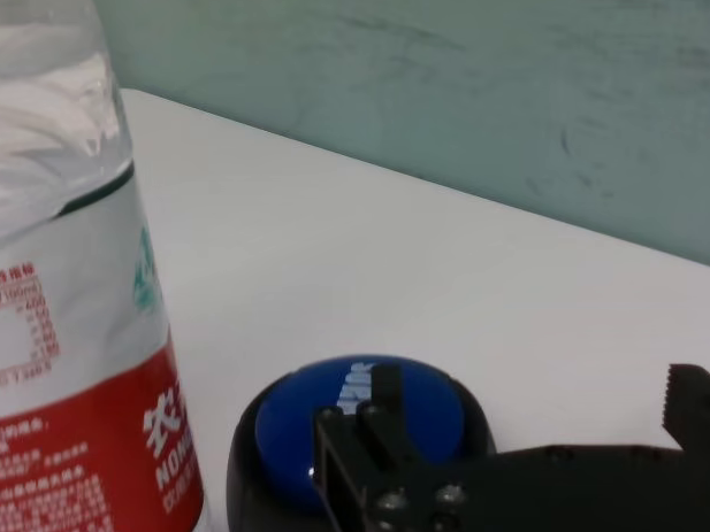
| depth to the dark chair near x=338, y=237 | not visible |
| the surface at x=548, y=22 depth value | 37.9 centimeters |
| pixel of the blue button | x=299, y=441 |
| distance from camera to the surface at x=172, y=298 | 36.5 centimeters |
